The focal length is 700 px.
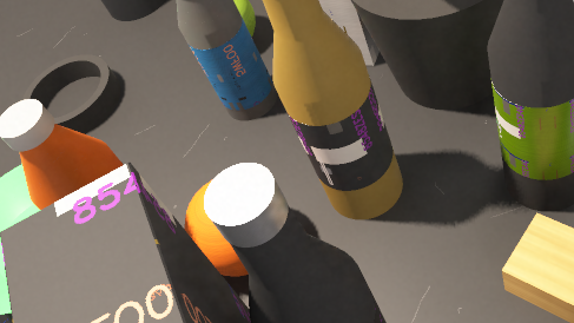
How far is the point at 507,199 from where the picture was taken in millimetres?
503

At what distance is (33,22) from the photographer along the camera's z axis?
841mm

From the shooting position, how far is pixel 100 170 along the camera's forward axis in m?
0.456

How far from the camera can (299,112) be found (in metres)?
0.443

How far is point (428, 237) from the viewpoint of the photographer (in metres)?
0.506

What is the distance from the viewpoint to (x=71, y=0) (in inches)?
33.31
